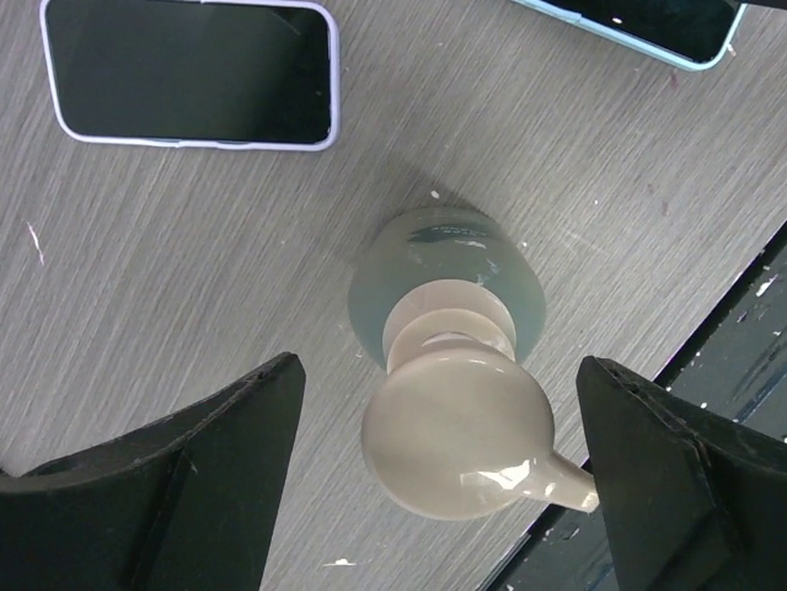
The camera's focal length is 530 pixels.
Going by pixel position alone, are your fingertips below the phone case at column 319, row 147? yes
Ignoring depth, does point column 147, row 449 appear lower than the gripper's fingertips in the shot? yes
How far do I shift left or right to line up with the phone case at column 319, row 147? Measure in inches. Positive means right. -2.9
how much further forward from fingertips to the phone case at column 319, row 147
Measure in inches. 6.7
